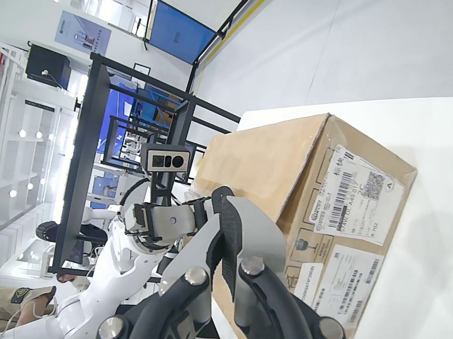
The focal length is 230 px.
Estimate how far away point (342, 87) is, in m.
1.213
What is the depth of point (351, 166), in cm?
22.4
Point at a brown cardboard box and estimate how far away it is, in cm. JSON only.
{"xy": [332, 187], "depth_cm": 22.1}
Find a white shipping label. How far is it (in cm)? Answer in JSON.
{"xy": [357, 202], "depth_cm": 23.8}
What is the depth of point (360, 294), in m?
0.275
